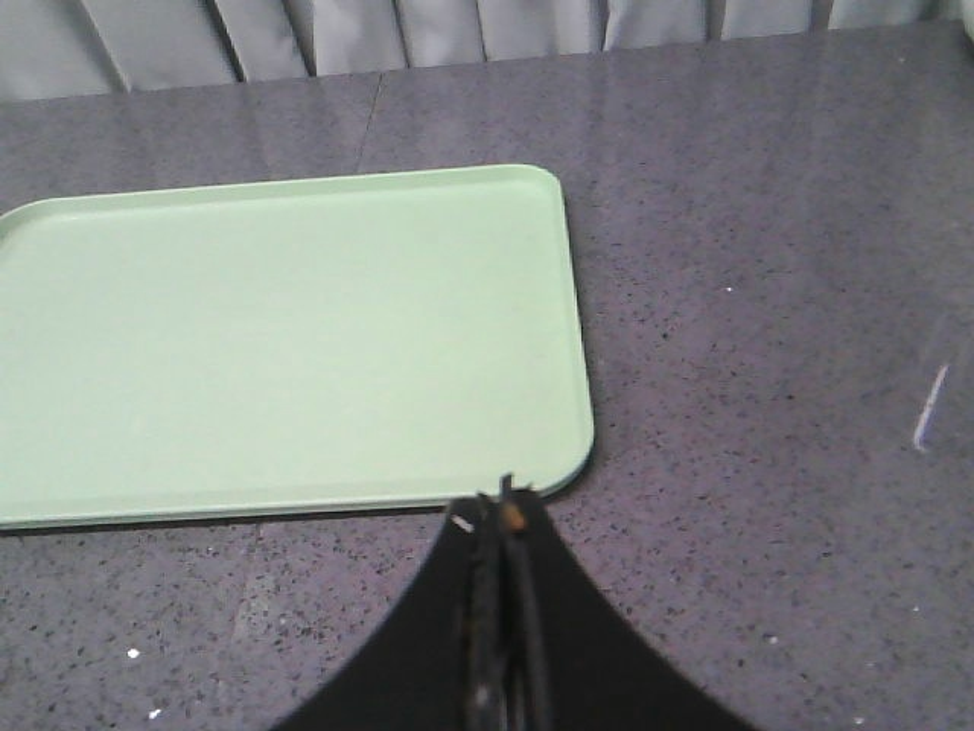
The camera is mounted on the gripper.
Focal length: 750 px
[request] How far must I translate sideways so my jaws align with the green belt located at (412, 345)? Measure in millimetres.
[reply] I can't see the green belt here.
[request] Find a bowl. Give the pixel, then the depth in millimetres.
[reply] I can't answer that: there isn't a bowl in the photo.
